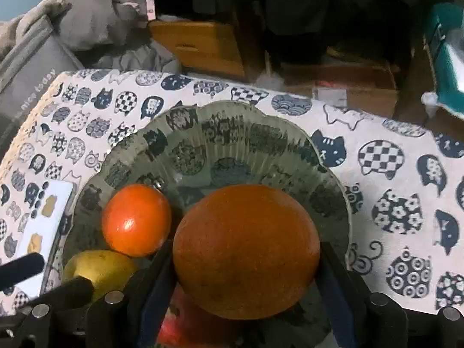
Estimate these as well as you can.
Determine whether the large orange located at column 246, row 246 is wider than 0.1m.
No
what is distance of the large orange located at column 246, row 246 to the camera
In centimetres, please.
~8.9cm
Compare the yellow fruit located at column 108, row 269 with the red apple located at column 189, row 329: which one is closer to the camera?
The red apple
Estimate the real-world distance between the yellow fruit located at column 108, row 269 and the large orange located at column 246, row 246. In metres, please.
~0.136m
